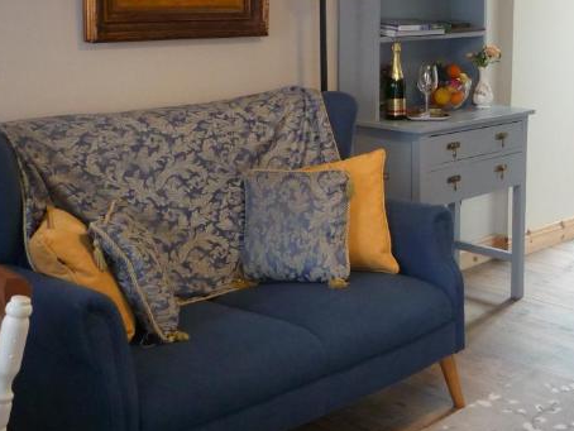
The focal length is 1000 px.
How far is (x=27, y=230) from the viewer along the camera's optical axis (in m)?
2.82

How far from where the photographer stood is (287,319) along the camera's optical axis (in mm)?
2914

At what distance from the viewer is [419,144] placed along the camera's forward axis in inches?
151

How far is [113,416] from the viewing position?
2412mm

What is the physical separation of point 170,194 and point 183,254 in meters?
0.19

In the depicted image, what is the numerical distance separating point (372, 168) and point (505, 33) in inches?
69.2

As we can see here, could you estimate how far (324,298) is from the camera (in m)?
3.03

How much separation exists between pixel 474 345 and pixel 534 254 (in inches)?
50.2

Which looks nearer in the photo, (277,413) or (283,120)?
(277,413)

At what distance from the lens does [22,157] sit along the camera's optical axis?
291cm

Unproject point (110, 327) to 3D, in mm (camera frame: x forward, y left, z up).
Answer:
(2396, 399, -254)

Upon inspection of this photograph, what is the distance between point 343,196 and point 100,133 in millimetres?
767

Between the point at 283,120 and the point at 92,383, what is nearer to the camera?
the point at 92,383

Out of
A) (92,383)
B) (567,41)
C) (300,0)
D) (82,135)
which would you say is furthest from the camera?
(567,41)

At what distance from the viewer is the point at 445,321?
10.5 ft

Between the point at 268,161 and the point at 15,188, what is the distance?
92 centimetres

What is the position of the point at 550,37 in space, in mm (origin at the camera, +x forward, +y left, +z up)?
(4924, -1335, 903)

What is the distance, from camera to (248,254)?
3.25m

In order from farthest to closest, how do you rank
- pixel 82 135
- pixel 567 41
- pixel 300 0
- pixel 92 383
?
pixel 567 41 → pixel 300 0 → pixel 82 135 → pixel 92 383

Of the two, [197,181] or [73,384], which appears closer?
[73,384]

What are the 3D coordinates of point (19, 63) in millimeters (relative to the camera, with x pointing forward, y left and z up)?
(3203, 823, 475)

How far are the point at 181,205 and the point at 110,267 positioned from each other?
46cm

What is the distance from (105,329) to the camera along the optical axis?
2387mm
